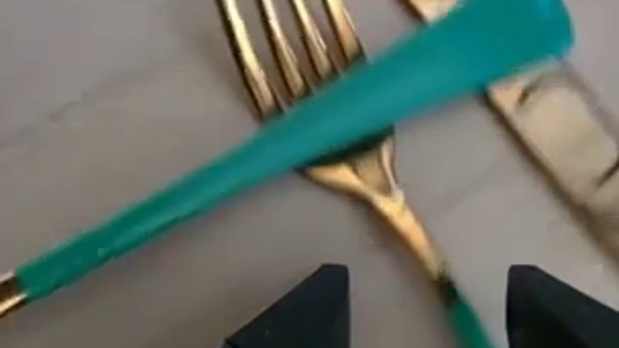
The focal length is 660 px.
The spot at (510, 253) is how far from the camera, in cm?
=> 10.7 centimetres
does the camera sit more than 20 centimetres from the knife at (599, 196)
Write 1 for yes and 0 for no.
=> 0
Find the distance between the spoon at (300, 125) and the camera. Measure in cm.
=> 9.9 centimetres
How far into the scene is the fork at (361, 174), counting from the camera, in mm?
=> 103 millimetres
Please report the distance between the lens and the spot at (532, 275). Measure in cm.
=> 9.7 centimetres
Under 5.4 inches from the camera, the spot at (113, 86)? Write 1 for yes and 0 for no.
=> 1
